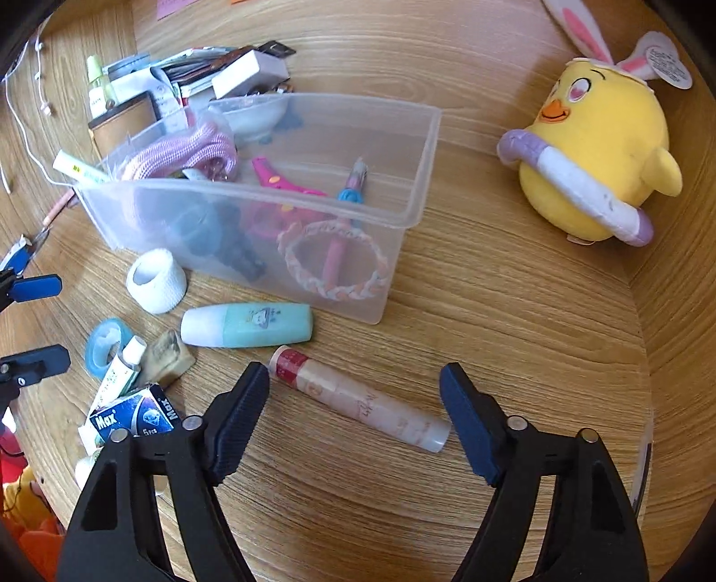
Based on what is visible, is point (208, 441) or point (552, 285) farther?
point (552, 285)

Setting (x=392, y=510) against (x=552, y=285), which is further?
(x=552, y=285)

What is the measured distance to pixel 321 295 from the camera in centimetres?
13.6

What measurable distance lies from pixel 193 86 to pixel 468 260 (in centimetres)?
36.2

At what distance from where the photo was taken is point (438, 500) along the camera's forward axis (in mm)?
92

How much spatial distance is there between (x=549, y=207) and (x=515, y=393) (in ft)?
0.497

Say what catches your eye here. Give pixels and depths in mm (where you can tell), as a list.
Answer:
- mint bottle (246, 324): 128 mm
- pink tube (358, 400): 110 mm
- white bandage roll (156, 280): 131 mm
- blue tape roll (107, 342)
- yellow plush chick (599, 157)
- clear plastic bin (424, 170)

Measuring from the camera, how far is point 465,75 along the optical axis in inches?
8.59

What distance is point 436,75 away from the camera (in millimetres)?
232

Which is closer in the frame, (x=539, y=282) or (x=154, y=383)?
(x=154, y=383)

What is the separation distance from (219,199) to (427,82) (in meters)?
0.291

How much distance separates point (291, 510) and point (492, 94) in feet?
1.298

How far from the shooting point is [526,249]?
0.605 feet

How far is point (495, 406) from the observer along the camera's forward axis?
7.8 cm

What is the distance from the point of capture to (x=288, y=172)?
0.236 m

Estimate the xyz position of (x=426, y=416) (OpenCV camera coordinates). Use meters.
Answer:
(0.031, 0.051, 0.107)

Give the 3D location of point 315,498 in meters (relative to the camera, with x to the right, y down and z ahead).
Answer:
(-0.016, 0.085, 0.093)

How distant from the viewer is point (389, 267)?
0.346ft
